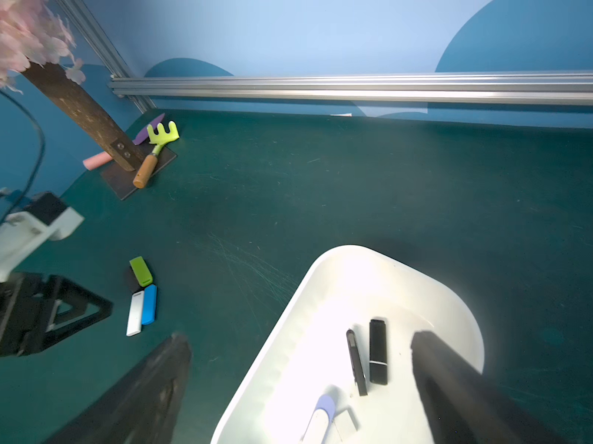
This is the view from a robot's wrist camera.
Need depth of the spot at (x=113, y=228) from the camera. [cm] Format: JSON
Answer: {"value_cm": 48.7}
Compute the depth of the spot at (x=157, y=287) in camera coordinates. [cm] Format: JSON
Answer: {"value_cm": 39.1}
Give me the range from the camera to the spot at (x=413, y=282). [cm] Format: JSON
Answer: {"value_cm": 25.9}
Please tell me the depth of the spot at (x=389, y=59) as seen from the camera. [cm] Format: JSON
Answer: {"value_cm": 44.0}
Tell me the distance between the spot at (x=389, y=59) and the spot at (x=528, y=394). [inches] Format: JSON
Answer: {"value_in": 18.6}
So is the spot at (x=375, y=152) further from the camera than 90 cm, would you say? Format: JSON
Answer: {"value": false}
